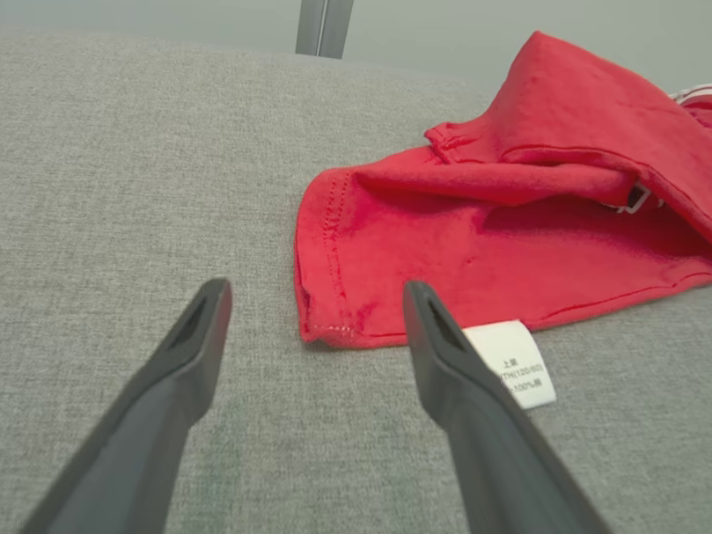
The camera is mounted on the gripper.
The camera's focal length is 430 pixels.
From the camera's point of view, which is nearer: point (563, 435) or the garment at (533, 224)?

point (563, 435)

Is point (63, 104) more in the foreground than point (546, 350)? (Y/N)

N

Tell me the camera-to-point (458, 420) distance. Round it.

8 centimeters

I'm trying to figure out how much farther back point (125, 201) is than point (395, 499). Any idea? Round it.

5 centimeters

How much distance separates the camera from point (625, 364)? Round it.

18 centimeters

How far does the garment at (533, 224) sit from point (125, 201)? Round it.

19 centimeters

